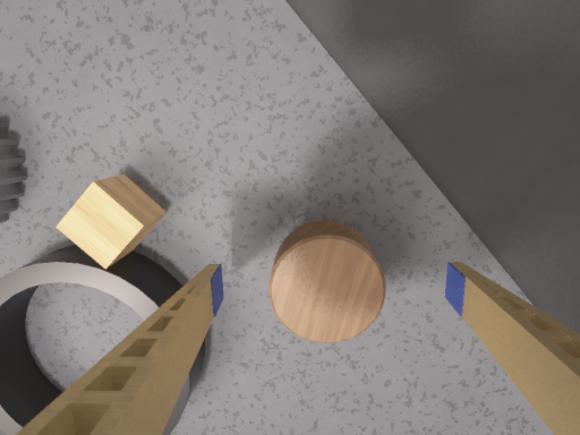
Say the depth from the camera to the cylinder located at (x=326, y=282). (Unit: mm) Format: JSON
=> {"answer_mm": 138}
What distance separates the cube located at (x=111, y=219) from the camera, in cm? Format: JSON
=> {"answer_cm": 13.7}
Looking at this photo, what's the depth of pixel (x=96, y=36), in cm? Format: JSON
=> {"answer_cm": 14.5}
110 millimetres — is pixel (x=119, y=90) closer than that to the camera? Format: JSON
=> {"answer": false}
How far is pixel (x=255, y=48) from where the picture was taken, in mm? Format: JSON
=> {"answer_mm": 143}
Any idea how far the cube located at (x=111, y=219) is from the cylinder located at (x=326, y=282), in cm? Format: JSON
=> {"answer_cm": 8.1}
